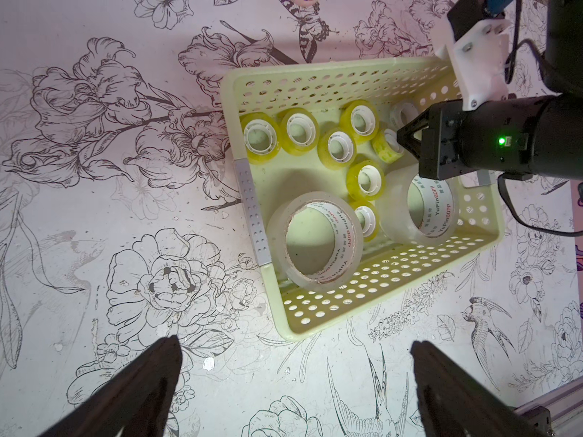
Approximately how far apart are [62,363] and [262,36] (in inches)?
14.14

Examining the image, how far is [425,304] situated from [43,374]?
0.422 m

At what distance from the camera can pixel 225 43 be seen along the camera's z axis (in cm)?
26.6

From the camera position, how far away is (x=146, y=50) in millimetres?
241

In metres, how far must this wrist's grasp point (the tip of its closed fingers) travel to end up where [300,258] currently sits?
0.188

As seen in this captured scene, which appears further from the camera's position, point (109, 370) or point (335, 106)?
point (335, 106)

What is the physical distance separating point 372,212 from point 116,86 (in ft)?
0.966

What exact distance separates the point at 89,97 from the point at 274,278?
0.747ft

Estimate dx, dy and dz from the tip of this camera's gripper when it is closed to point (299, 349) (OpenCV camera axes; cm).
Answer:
(0.7, 9.2, 18.8)

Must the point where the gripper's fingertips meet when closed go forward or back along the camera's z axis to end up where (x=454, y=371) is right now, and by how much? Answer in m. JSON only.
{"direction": "back", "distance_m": 0.023}

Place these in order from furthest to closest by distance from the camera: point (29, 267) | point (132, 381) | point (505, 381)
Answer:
point (505, 381) > point (29, 267) > point (132, 381)

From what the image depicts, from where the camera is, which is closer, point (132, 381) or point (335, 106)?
point (132, 381)

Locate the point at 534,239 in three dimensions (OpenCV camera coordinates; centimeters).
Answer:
(44.5, 3.5, 44.2)

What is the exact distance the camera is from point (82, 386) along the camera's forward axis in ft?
0.713

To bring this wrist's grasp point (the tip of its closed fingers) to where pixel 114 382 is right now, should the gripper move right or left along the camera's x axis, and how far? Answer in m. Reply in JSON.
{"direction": "left", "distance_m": 0.053}

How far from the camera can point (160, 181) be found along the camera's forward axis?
0.243m

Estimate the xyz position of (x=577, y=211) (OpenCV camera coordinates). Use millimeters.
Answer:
(589, -14, 494)

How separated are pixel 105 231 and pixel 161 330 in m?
0.102

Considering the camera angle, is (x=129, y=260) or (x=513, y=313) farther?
(x=513, y=313)

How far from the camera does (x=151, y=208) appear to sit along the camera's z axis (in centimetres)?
23.9

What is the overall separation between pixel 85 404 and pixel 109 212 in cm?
20.4

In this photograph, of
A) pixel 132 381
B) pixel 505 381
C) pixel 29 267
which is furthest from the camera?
pixel 505 381

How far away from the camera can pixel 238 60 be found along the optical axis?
10.64 inches

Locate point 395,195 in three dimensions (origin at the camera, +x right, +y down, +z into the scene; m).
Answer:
(0.126, -0.026, 0.293)

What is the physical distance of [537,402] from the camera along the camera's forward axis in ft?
1.402

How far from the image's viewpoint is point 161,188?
24.3cm

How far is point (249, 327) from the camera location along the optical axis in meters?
0.266
